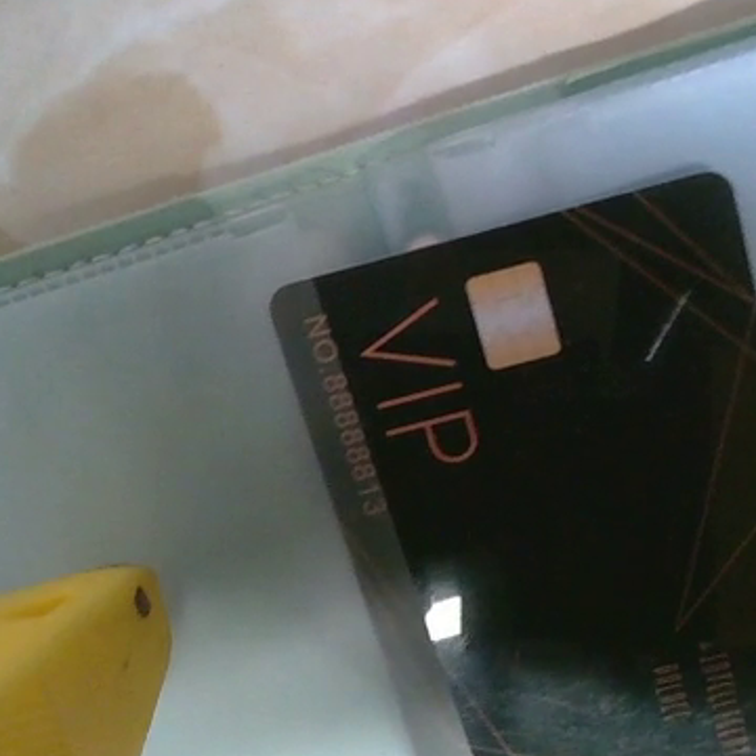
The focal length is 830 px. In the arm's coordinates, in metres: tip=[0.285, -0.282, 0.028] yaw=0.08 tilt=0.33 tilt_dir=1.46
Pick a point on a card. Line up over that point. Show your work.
Card: pixel (538, 397)
Going straight down, the gripper lands at: (502, 590)
Error right in the image: about 0.004 m
Error up in the image: about 0.024 m
Image right, in the arm's axes = (cos(yaw), sin(yaw)) = (cos(0.08), sin(0.08)) = (0.997, 0.080)
Image up, in the arm's axes = (-sin(yaw), cos(yaw)) = (-0.080, 0.997)
Move = error right * image right + error up * image up = 0.004 * (0.997, 0.080) + 0.024 * (-0.080, 0.997) = (0.002, 0.024) m
Goal = tip + move = (0.285, -0.282) + (0.002, 0.024) = (0.287, -0.258) m
Length of the move = sqrt(0.002^2 + 0.024^2) = 0.024 m
Lined up to begin with (within 0.02 m)? 0.024 >= 0.02, so no
